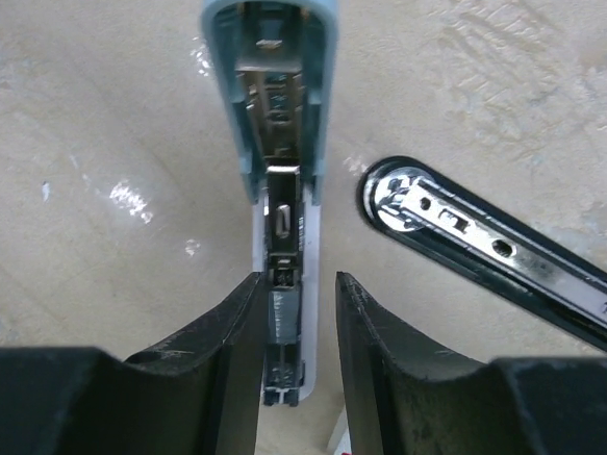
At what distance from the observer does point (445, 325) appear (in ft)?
0.637

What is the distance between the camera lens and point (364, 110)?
187mm

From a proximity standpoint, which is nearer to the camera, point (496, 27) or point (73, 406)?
point (73, 406)

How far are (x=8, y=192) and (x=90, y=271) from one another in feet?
0.173

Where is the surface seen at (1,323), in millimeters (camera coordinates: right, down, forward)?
(-146, 46, 196)

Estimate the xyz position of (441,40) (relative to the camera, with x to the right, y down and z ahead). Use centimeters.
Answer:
(6.3, -8.5, 18.5)

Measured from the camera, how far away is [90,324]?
0.195 metres

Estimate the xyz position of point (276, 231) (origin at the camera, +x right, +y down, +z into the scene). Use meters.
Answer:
(-0.010, 0.002, 0.150)

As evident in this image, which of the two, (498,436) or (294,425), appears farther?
(294,425)

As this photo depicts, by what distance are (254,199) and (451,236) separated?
79 millimetres

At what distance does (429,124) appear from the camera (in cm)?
18.7

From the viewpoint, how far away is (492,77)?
0.186 m

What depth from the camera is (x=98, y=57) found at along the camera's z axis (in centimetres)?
18.6

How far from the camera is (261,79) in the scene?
92 millimetres

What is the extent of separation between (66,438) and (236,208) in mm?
162

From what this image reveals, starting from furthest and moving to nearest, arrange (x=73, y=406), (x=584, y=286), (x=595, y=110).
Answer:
(x=595, y=110)
(x=584, y=286)
(x=73, y=406)

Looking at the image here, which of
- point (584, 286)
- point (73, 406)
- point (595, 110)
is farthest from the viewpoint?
point (595, 110)

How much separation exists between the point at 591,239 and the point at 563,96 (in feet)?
0.224

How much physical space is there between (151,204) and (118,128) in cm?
3.8

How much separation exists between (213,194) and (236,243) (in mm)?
25

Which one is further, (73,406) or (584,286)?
(584,286)

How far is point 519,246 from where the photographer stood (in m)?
0.166

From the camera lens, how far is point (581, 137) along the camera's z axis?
187 millimetres
